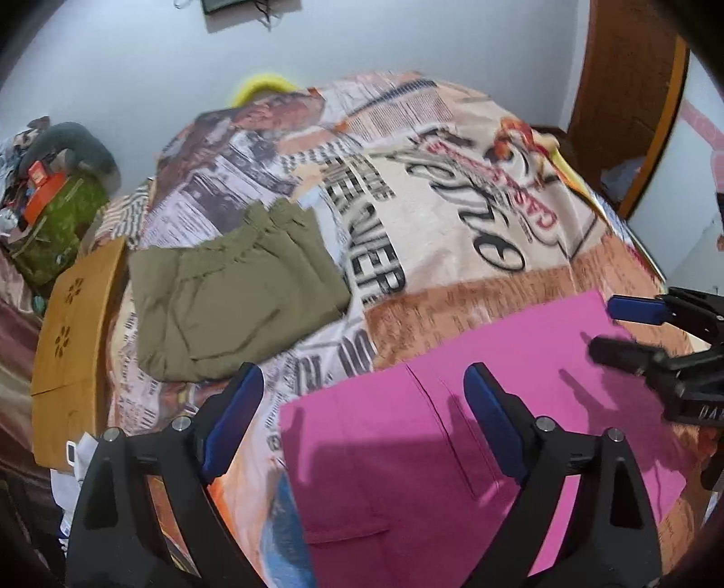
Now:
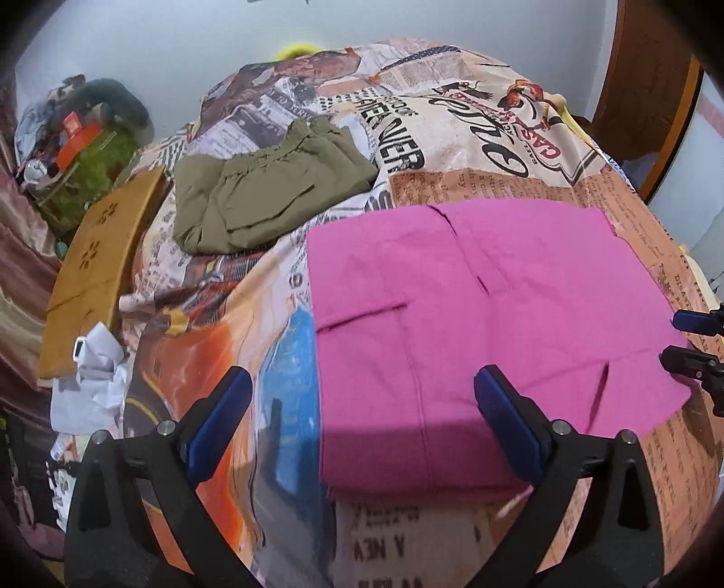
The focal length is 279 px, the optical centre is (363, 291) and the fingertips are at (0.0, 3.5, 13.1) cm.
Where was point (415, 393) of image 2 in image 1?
out of view
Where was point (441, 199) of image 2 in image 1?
[426, 327]
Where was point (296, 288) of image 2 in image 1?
[276, 451]
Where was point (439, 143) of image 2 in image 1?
[422, 251]
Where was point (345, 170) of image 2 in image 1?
[313, 291]
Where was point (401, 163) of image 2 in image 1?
[378, 287]
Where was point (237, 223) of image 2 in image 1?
[201, 352]
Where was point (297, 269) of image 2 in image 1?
[273, 424]
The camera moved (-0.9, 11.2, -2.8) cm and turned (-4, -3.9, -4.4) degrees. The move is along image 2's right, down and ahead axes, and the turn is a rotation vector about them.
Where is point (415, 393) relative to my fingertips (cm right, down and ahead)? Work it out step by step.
Same point in image 1: out of view, so can't triangulate
Depth ≈ 10.7 cm
Right of the camera ≈ 2.1 cm
Down from the camera ≈ 4.1 cm
Offset = (right, down, depth) - fingertips = (2.1, 4.1, 10.7) - (0.0, 3.5, 13.1) = (2.1, 0.6, -2.4) cm
Between the fingers? maybe
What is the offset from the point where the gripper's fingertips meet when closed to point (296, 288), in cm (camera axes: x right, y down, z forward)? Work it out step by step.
Same point in image 1: (276, 451)
Lens distortion: too large to triangulate
Depth ≈ 23.1 cm
Right of the camera ≈ -5.7 cm
Down from the camera ≈ -0.3 cm
Offset = (right, down, depth) - fingertips = (-5.7, -0.3, 23.1) - (0.0, 3.5, 13.1) = (-5.7, -3.8, 10.0) cm
Between the fingers? no
